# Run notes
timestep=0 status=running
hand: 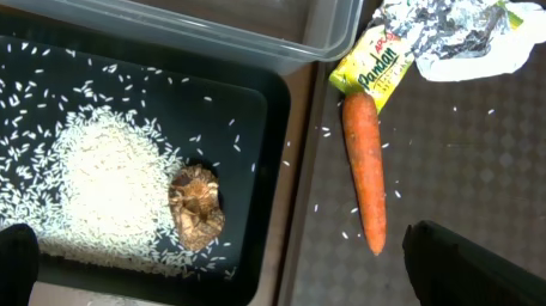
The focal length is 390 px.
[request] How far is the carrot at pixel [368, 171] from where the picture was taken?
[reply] Somewhere near 0.320 m.
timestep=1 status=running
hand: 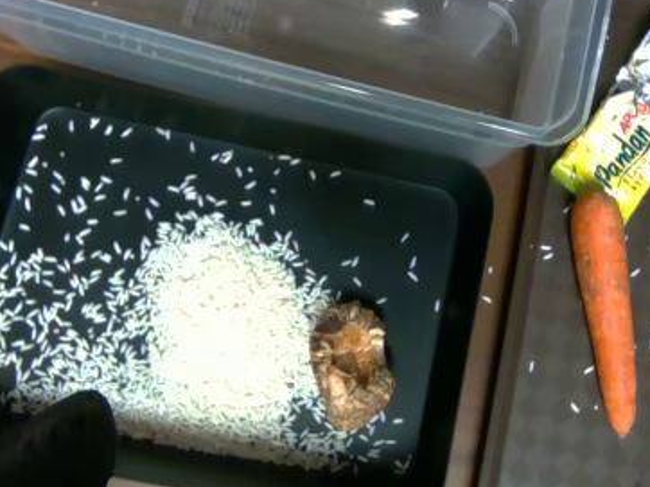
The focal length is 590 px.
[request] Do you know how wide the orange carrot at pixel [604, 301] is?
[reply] Around 0.024 m, I'd say.
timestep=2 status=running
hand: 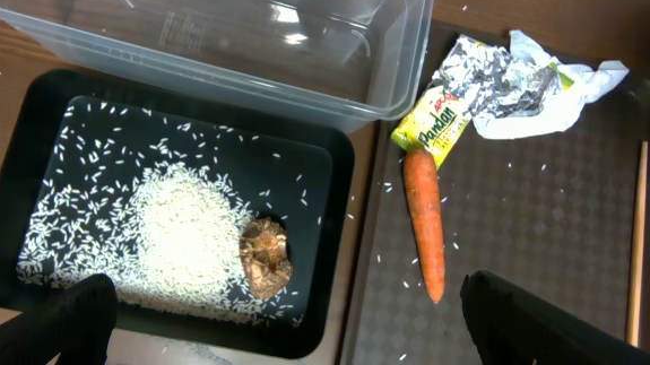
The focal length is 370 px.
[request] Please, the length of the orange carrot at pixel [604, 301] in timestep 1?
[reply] Maybe 0.135 m.
